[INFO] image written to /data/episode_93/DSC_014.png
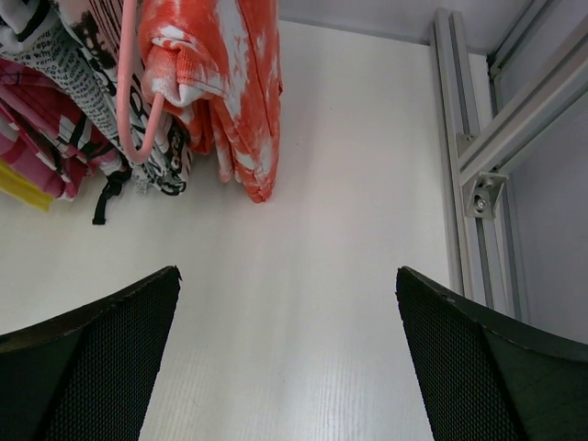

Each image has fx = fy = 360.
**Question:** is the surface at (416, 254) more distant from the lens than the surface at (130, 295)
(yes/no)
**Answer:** yes

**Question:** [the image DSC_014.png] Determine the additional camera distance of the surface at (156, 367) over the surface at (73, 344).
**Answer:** 4.7 centimeters

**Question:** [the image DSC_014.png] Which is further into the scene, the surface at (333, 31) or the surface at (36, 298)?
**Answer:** the surface at (333, 31)

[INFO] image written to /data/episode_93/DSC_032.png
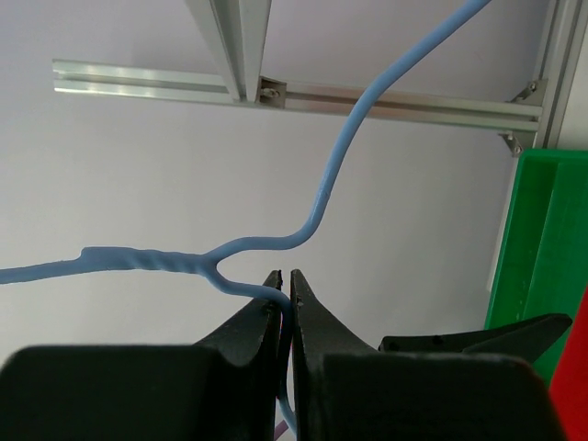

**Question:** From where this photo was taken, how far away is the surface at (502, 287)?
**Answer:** 59.2 centimeters

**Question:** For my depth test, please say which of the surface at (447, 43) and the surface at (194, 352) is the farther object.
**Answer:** the surface at (447, 43)

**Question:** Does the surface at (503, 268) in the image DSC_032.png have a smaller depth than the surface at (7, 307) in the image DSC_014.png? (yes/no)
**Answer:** no

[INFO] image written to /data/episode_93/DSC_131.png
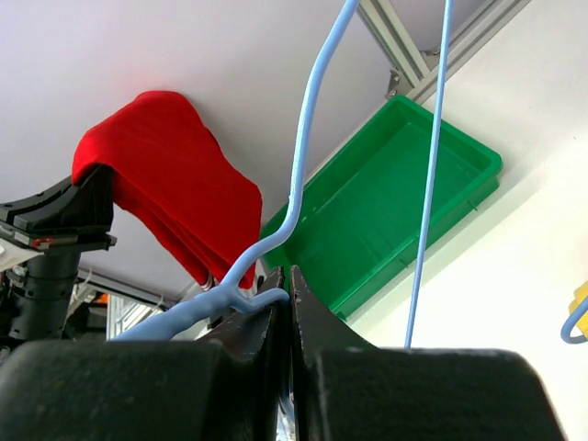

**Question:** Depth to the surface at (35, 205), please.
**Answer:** 36.3 centimeters

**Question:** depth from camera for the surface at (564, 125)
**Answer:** 47.6 centimeters

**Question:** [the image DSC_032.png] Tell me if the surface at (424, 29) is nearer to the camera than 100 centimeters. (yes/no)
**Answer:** yes

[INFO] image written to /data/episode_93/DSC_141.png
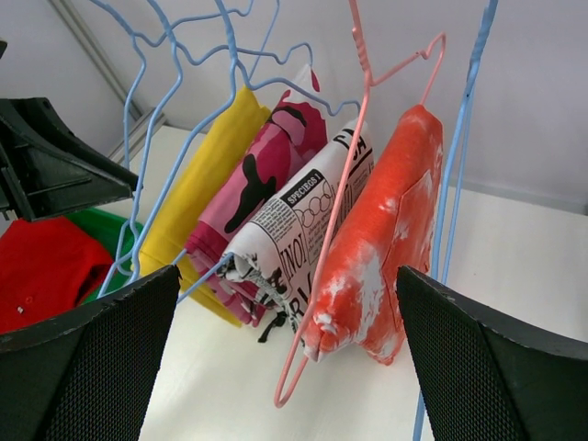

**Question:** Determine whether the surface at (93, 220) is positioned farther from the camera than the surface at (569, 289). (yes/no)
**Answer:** yes

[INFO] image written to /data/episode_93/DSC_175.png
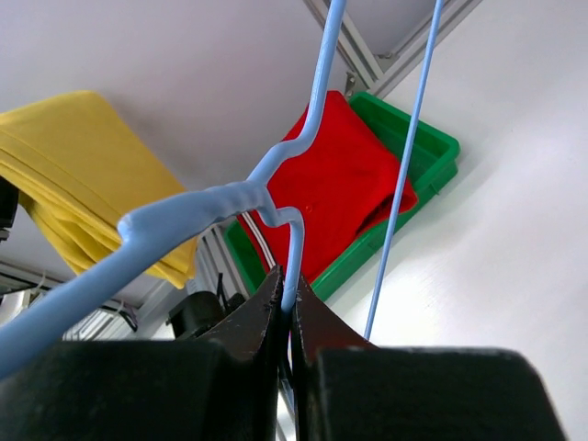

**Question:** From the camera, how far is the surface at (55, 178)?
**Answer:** 37.1 centimeters

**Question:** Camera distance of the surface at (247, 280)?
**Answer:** 58.8 centimeters

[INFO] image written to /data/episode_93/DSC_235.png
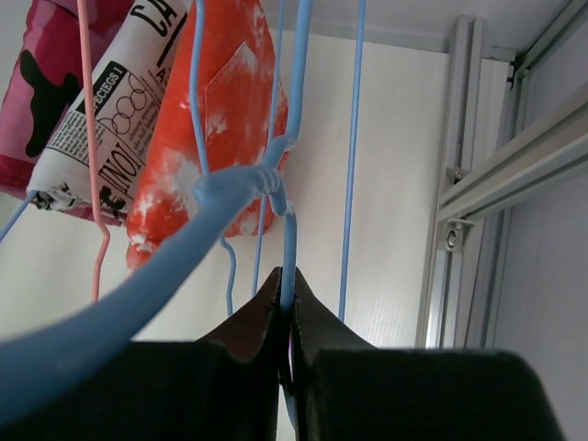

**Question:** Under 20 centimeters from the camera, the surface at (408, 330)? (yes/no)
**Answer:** no

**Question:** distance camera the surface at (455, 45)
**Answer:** 55.4 centimeters

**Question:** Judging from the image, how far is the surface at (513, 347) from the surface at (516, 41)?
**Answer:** 47.4 centimeters

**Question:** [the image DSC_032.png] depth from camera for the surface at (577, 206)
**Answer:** 51.8 centimeters

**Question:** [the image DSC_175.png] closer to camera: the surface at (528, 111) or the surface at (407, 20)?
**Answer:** the surface at (528, 111)

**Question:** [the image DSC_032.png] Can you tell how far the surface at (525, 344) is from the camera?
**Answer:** 23.4 centimeters

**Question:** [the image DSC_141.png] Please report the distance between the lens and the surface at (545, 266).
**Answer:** 55.0 centimeters

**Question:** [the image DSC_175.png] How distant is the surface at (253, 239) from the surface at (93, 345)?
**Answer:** 60.2 centimeters

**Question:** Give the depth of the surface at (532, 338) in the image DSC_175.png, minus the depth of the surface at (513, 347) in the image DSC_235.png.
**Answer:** -9.1 centimeters

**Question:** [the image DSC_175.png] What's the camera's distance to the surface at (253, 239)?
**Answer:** 63.4 centimeters

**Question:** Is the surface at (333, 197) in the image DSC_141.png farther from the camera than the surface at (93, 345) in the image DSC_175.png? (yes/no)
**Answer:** yes

